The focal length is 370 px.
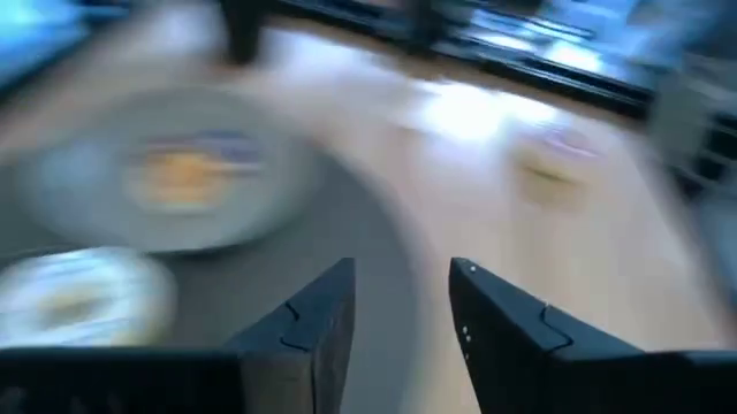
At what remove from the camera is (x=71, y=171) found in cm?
28.4

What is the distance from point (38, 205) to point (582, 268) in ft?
1.537

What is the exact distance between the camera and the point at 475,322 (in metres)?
0.086

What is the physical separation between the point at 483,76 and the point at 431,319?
1.363 feet

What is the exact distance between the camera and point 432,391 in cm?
25.8

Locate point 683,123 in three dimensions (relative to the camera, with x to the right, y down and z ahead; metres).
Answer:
(0.446, -0.126, 0.528)

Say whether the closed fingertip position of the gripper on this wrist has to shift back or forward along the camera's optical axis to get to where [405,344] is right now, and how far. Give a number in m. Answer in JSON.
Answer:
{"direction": "forward", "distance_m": 0.165}

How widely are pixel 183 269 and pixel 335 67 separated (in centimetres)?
33.3

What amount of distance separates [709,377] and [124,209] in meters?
0.337

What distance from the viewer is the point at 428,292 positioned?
30.7 cm

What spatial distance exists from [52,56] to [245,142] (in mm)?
219

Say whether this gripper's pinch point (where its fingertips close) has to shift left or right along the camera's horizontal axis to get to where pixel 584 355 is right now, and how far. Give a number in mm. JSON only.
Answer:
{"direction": "right", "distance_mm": 22}

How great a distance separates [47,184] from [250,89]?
0.701 ft

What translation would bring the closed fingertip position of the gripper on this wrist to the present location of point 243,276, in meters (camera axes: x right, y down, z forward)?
(-0.106, 0.030, 0.169)

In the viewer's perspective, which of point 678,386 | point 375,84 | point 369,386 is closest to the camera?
point 678,386

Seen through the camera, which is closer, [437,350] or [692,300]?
[437,350]

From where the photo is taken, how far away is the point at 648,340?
326mm

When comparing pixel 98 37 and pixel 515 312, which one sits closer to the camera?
pixel 515 312

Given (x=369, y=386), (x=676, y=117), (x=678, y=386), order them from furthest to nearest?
(x=676, y=117) → (x=369, y=386) → (x=678, y=386)

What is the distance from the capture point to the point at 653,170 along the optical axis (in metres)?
0.504

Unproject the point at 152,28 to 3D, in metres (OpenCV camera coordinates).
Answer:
(-0.272, -0.228, 0.458)

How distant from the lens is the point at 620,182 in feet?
1.541

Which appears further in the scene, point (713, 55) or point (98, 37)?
point (713, 55)

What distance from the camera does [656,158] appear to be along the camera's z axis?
1.731 feet

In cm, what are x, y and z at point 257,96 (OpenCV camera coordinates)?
(-12.9, -13.0, 41.9)

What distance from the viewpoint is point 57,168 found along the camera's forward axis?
27.8cm

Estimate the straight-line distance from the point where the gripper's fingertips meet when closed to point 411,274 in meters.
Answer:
0.208
